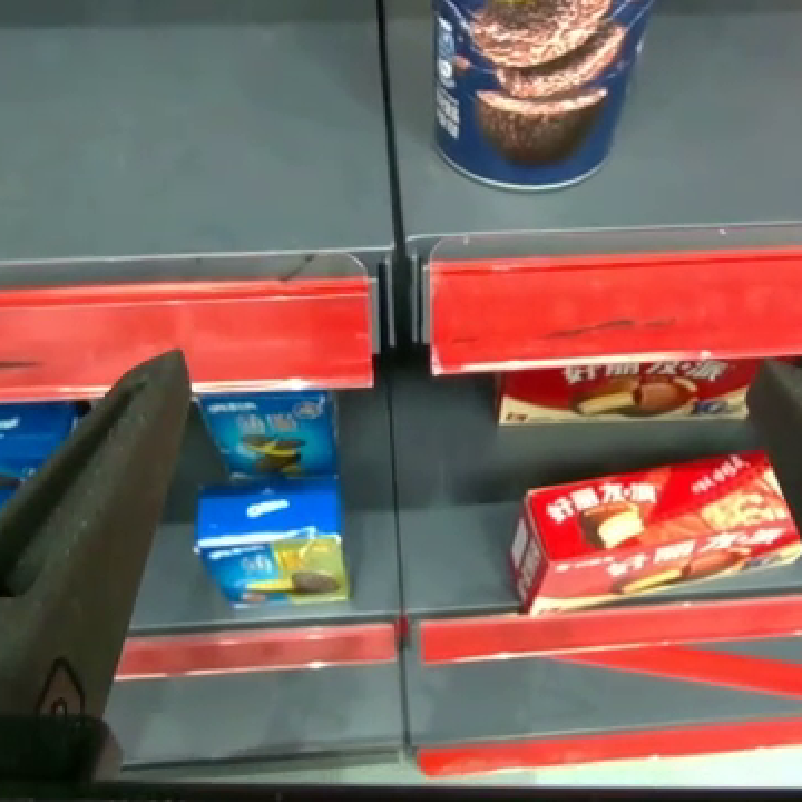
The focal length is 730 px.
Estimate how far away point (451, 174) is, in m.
0.254
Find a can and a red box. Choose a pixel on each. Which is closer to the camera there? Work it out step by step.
Can: at (538, 56), depth ≈ 21.1 cm
Red box: at (656, 531), depth ≈ 48.2 cm
Compare the depths: 21.1 < 48.2
Closer: can
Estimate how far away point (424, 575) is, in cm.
56.0
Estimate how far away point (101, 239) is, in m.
0.247
